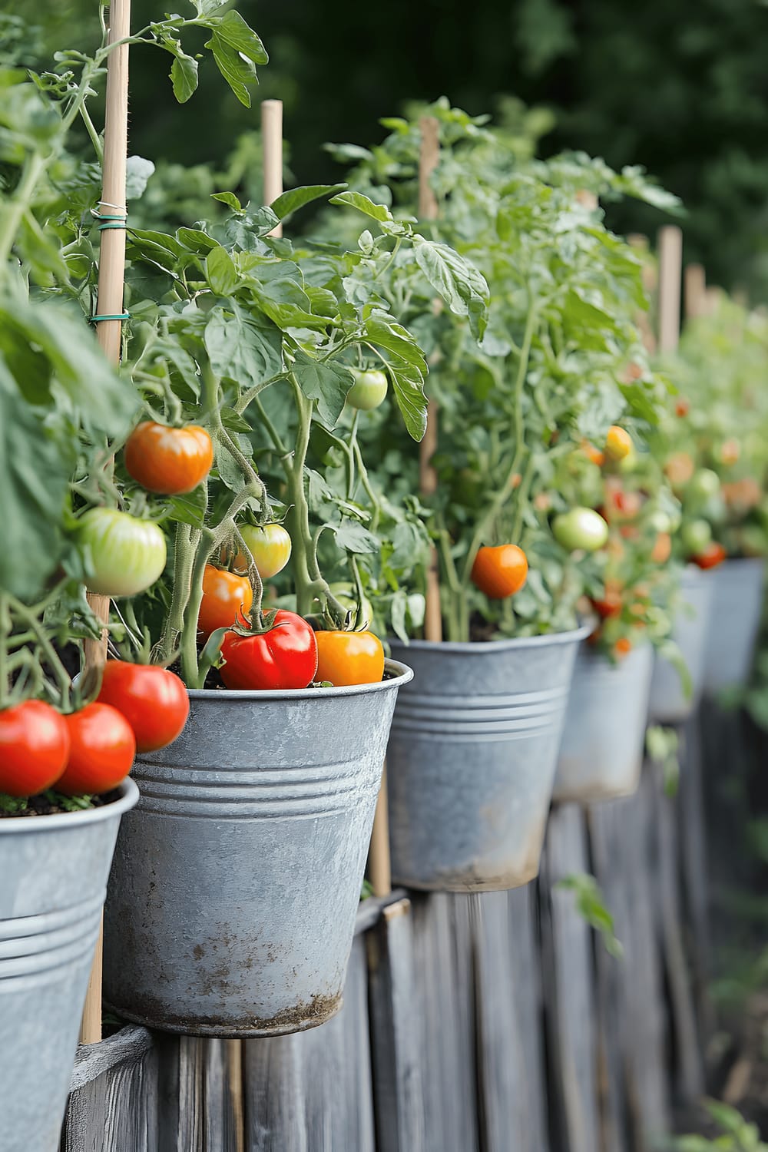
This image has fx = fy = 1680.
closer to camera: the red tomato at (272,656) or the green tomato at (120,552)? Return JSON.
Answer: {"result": "green tomato"}
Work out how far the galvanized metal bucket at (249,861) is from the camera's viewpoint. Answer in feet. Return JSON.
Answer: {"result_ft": 4.6}
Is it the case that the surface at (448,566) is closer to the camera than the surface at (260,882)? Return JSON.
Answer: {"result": false}
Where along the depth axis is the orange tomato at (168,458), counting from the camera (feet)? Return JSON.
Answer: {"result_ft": 4.0}
